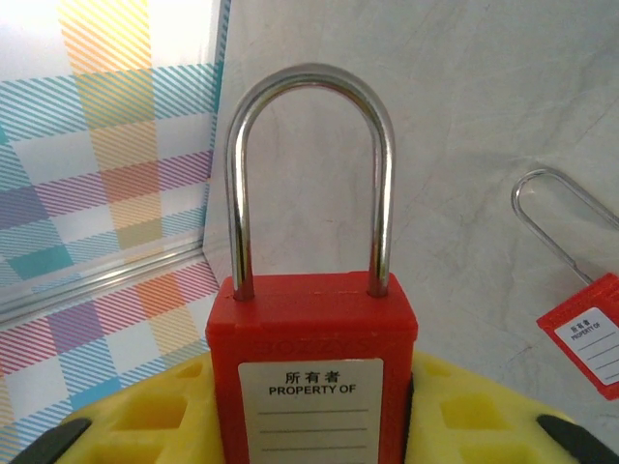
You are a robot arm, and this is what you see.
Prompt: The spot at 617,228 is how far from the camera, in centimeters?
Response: Close to 17 cm.

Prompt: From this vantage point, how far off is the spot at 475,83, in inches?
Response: Depth: 8 in.

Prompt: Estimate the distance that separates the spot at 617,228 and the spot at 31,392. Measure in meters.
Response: I get 0.90 m.

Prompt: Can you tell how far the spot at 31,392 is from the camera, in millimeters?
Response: I'd estimate 707 mm.

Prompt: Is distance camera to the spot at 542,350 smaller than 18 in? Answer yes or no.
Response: yes

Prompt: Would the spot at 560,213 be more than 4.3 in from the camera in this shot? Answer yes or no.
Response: yes

